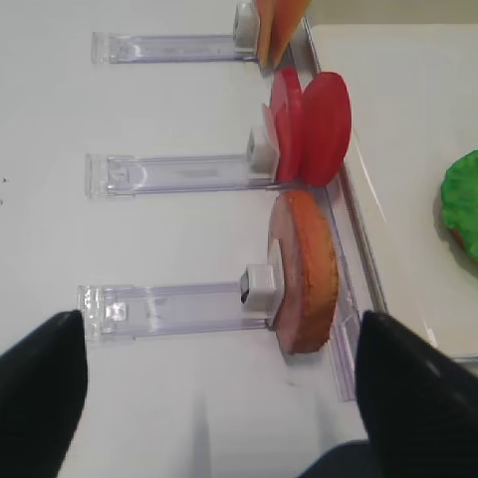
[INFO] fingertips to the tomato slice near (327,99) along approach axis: 232 mm
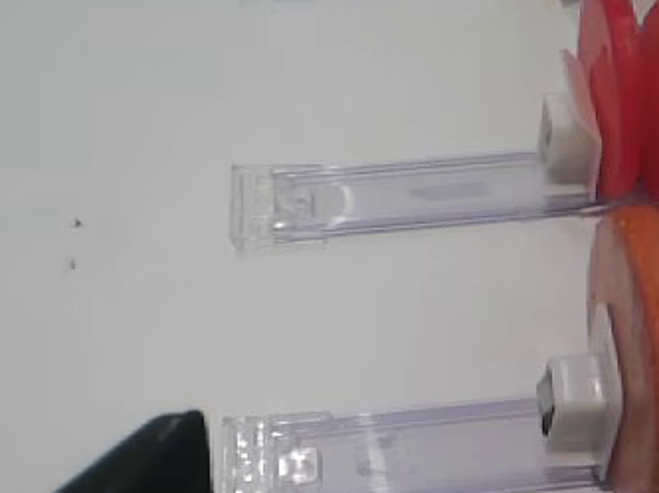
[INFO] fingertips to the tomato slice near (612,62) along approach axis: 235 mm
